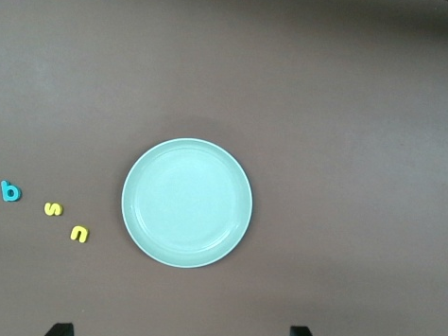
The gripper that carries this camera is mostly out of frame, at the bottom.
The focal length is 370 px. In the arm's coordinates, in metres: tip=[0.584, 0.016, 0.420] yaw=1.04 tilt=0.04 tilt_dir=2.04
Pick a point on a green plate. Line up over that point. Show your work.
Green plate: pixel (187, 203)
Spot straight below the gripper: (194, 215)
Gap right in the image: about -0.011 m
Gap up in the image: about 0.019 m
Image right, in the arm's axes = (cos(yaw), sin(yaw)) = (cos(1.04), sin(1.04)) = (0.506, 0.862)
Image up, in the arm's axes = (-sin(yaw), cos(yaw)) = (-0.862, 0.506)
Move = gap right * image right + gap up * image up = -0.011 * (0.506, 0.862) + 0.019 * (-0.862, 0.506) = (-0.022, 0.000) m
Target = tip + move = (0.584, 0.016) + (-0.022, 0.000) = (0.562, 0.016) m
Distance to move = sqrt((-0.022)^2 + 0.000^2) = 0.022 m
Lined up before the move (within 0.02 m)? 0.022 >= 0.02, so no
